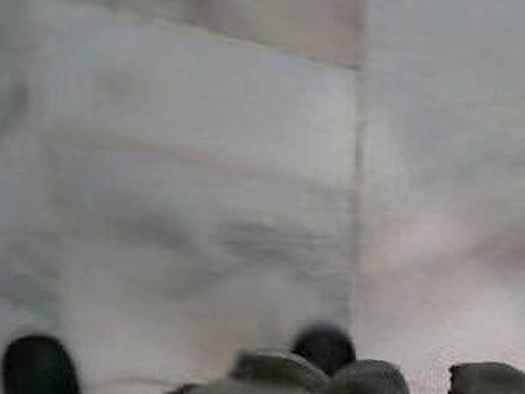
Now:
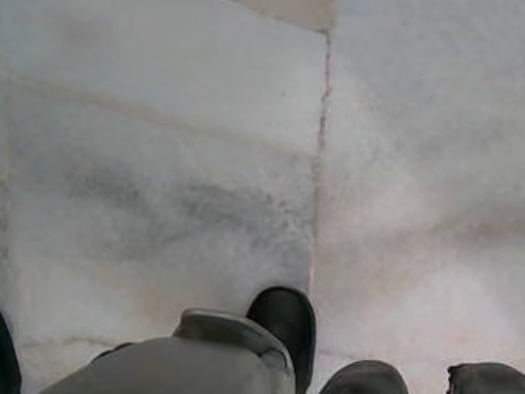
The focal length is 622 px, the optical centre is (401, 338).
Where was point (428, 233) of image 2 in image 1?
[467, 257]
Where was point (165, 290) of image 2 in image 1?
[212, 327]
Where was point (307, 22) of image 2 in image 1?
[338, 59]
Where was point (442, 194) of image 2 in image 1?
[478, 219]
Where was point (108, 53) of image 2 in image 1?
[149, 102]
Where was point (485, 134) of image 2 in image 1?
[518, 157]
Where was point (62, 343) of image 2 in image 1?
[115, 385]
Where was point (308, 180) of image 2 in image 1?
[346, 213]
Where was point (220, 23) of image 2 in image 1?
[255, 66]
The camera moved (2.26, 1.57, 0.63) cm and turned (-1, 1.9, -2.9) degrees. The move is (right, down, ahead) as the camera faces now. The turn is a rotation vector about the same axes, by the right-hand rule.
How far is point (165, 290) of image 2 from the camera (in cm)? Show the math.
Same point in image 1: (212, 327)
Lens distortion: small
Corrected for the turn = (212, 327) rotated by (1, -1.9, 2.9) degrees = (190, 306)
Shift in x = 190 − 165 = 25 px
Pixels from centre = 190 − 401 = -211 px
Depth = (focal length × move right − pixels from centre × move ahead) / shift = (622 × 2.26 − (-211) × 0.63) / 25 = (1405.72 − (-132.93)) / 25 = 1538.65 / 25 = 61.5 cm
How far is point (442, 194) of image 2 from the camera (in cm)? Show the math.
Same point in image 1: (478, 219)
Lens distortion: small
Corrected for the turn = (478, 219) rotated by (1, -1.9, 2.9) degrees = (464, 212)
Shift in x = 464 − 442 = 22 px
Pixels from centre = 464 − 401 = 63 px
Depth = (focal length × move right − pixels from centre × move ahead) / shift = (622 × 2.26 − 63 × 0.63) / 22 = (1405.72 − 39.69) / 22 = 1366.03 / 22 = 62.1 cm
